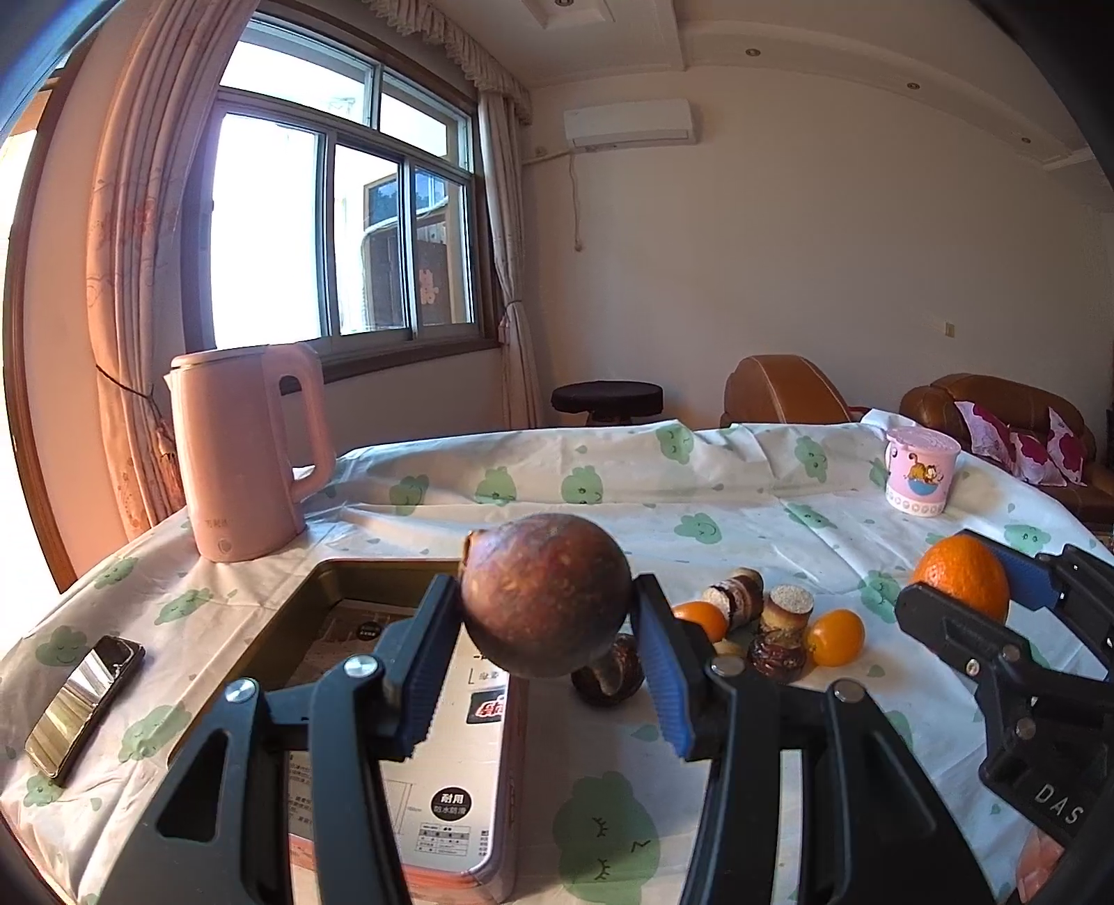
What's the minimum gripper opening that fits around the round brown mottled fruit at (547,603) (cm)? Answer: 4.5
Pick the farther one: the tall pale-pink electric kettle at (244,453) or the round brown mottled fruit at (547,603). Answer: tall pale-pink electric kettle
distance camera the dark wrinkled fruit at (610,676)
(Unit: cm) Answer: 12.4
